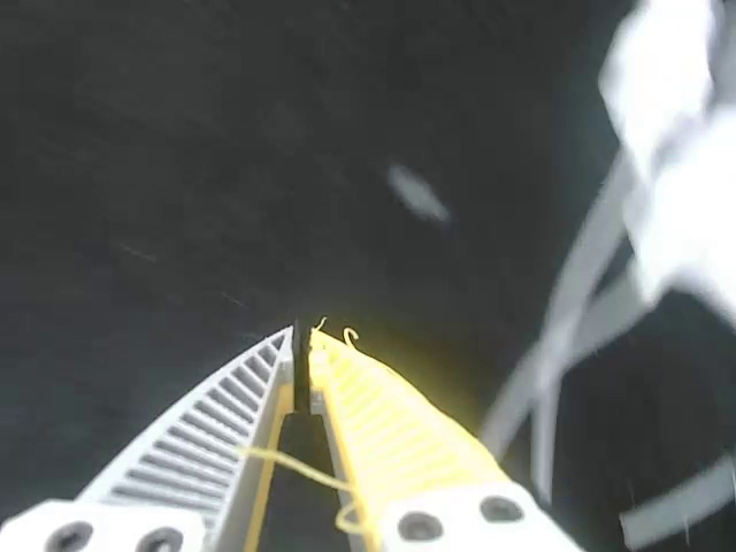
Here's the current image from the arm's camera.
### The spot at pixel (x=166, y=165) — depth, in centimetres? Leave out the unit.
15.6

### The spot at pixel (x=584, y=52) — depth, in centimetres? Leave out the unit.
17.0

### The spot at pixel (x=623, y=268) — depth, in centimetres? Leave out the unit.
15.9

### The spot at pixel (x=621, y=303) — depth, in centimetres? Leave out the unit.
15.7

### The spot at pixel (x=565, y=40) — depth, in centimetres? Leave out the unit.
17.0

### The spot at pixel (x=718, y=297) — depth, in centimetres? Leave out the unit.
15.9

